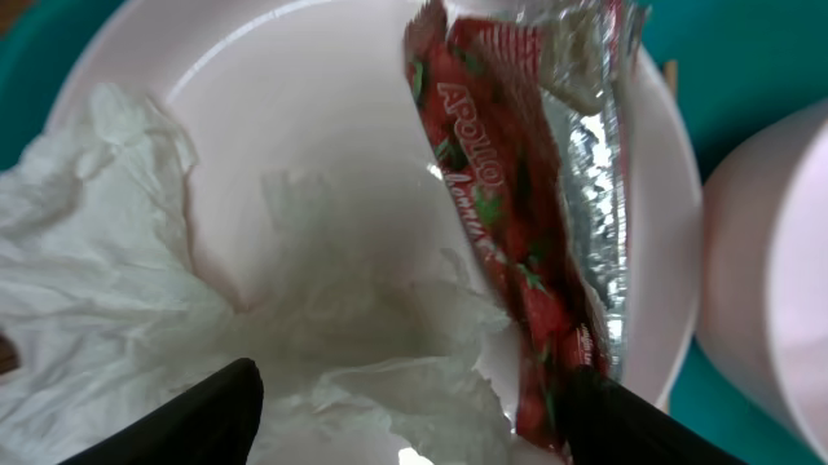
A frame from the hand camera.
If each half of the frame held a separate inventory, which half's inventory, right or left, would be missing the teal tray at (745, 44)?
left
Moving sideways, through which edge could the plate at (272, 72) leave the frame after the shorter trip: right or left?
left
